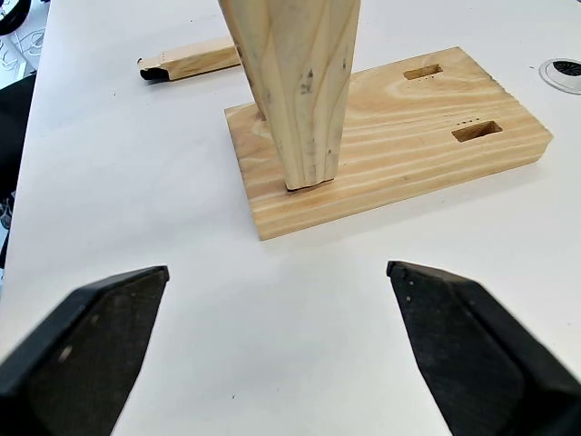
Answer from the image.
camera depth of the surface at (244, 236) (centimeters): 20.1
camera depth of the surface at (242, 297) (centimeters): 18.0
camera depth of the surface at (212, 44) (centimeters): 29.7
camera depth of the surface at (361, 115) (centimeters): 21.4
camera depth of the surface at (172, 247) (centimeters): 20.4
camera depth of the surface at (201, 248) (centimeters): 20.1
